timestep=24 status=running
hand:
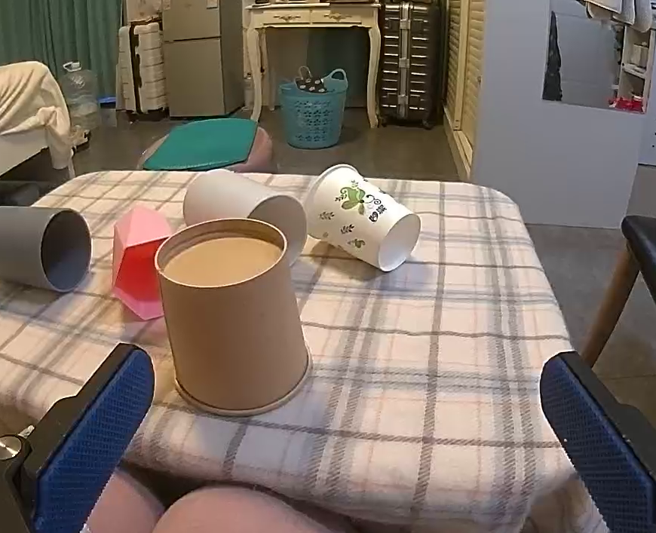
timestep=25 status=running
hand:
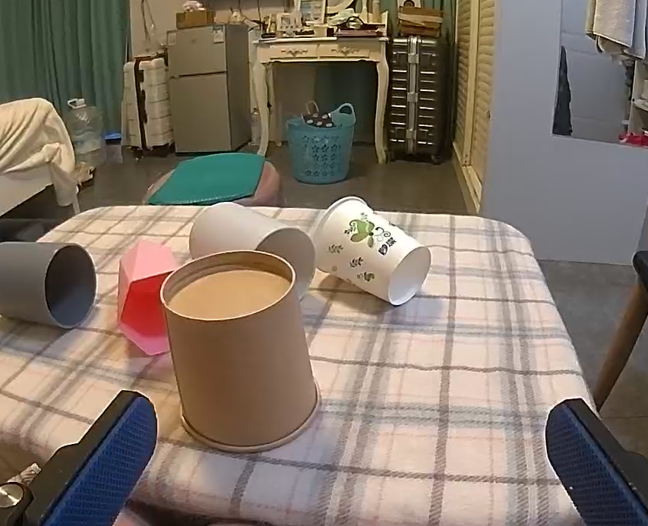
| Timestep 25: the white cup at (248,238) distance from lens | 35 centimetres |
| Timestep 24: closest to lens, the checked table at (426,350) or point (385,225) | the checked table at (426,350) |
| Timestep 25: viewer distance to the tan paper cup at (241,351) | 22 centimetres |
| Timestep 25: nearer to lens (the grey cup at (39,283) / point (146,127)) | the grey cup at (39,283) |
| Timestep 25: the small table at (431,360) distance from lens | 31 centimetres |
